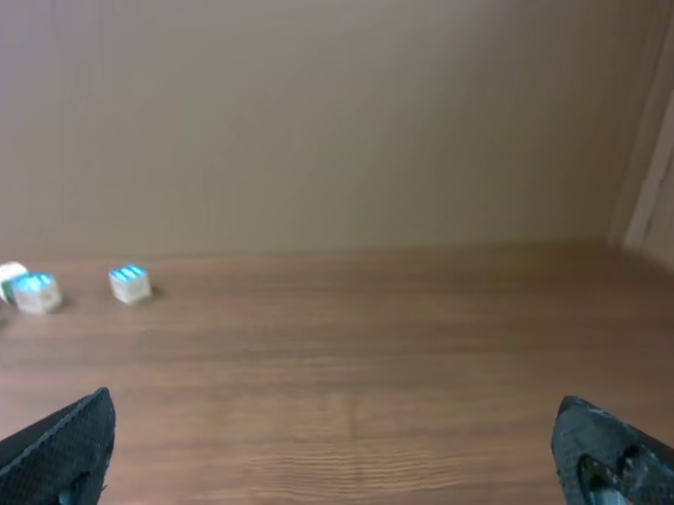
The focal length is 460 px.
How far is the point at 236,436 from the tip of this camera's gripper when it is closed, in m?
0.28

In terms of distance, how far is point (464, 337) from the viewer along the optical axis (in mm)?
465

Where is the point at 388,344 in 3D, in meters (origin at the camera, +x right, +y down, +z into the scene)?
(0.051, 0.091, 0.451)

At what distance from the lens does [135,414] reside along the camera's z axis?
35.5 centimetres

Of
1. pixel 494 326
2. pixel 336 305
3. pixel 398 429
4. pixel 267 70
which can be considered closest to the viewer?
pixel 398 429

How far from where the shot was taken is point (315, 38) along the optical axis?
54.3cm

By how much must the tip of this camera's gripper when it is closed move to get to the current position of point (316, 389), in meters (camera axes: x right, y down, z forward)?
(-0.016, 0.083, 0.295)

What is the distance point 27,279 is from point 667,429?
24.40 inches

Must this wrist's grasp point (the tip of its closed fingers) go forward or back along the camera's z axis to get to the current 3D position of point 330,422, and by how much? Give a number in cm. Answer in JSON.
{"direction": "forward", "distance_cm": 26.0}

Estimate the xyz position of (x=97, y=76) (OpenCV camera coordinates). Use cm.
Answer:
(-27.8, -20.5, 52.4)

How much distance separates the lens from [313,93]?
1.865ft

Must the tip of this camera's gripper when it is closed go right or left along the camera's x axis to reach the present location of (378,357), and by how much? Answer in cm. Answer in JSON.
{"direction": "right", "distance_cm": 4.0}

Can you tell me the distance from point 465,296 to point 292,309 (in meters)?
0.20

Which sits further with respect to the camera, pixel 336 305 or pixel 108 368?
pixel 336 305

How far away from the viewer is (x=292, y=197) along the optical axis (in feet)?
2.03

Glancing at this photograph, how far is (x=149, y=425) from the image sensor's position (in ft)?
1.13

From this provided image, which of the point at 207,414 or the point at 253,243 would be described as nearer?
the point at 207,414

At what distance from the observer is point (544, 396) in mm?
388

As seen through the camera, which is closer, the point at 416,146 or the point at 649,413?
the point at 649,413

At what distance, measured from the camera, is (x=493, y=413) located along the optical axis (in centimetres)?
36.7

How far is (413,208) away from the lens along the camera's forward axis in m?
0.65

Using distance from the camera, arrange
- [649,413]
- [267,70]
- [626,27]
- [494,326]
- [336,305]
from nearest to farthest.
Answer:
[649,413] < [494,326] < [336,305] < [267,70] < [626,27]

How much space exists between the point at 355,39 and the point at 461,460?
470 mm

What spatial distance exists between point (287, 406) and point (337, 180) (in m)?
0.34

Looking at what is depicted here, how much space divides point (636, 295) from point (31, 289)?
695 mm

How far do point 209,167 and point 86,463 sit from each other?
0.54 m

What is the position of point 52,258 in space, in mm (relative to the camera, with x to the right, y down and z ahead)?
(-379, 8, 602)
